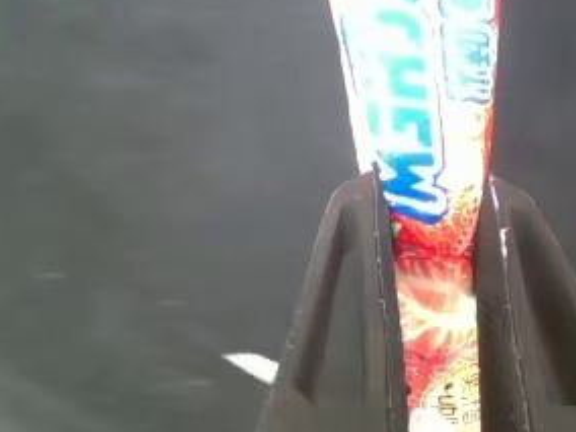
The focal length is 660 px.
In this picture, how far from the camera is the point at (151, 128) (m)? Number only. 0.183
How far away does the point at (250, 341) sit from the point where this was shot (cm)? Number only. 20.6
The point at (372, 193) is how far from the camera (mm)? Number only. 119
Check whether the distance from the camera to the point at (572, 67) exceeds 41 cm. no
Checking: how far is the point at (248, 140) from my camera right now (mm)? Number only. 182
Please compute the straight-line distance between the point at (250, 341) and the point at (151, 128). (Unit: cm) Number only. 7.1
